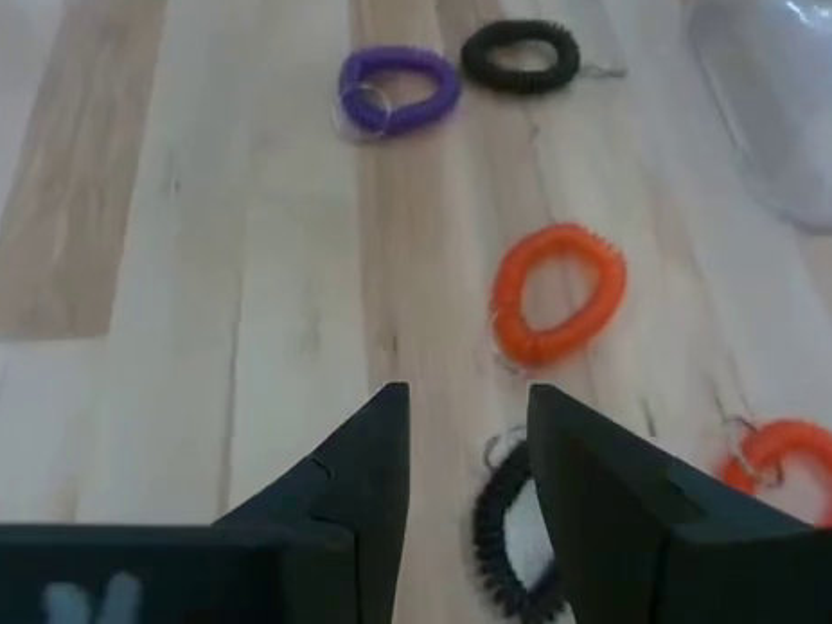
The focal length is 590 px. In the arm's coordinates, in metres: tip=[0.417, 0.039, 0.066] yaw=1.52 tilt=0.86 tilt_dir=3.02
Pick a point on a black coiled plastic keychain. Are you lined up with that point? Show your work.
Black coiled plastic keychain: at (505, 525)
Where the gripper would land if lowered straight down: (429, 489)
Gap right in the image ≈ 0.023 m
Gap up in the image ≈ -0.011 m
Image right, in the arm's axes = (cos(yaw), sin(yaw)) = (cos(1.52), sin(1.52)) = (0.051, 0.999)
Image up, in the arm's axes = (-sin(yaw), cos(yaw)) = (-0.999, 0.051)
Move = gap right · image right + gap up · image up = 0.023 · (0.051, 0.999) + (-0.011) · (-0.999, 0.051) = (0.012, 0.022) m
Target = tip + move = (0.417, 0.039) + (0.012, 0.022) = (0.429, 0.061) m
Length of the move = √(0.012² + 0.022²) = 0.025 m
Lined up (within 0.02 m)? 0.025 ≥ 0.02, so no
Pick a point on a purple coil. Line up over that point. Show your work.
Purple coil: at (398, 89)
Where the gripper would land if lowered straight down: (429, 489)
Gap right in the image ≈ -0.013 m
Gap up in the image ≈ 0.171 m
Image right, in the arm's axes = (cos(yaw), sin(yaw)) = (cos(1.52), sin(1.52)) = (0.051, 0.999)
Image up, in the arm's axes = (-sin(yaw), cos(yaw)) = (-0.999, 0.051)
Move = gap right · image right + gap up · image up = -0.013 · (0.051, 0.999) + 0.171 · (-0.999, 0.051) = (-0.171, -0.004) m
Target = tip + move = (0.417, 0.039) + (-0.171, -0.004) = (0.246, 0.035) m
Length of the move = √((-0.171)² + (-0.004)²) = 0.171 m
Lined up to begin with (within 0.02 m)? 0.171 ≥ 0.02, so no
